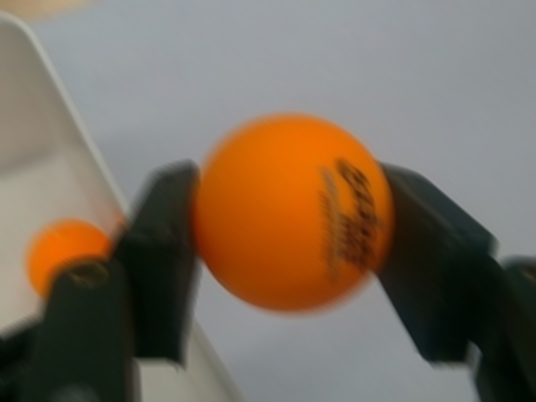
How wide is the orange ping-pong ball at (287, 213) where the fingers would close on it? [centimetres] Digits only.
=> 4.1
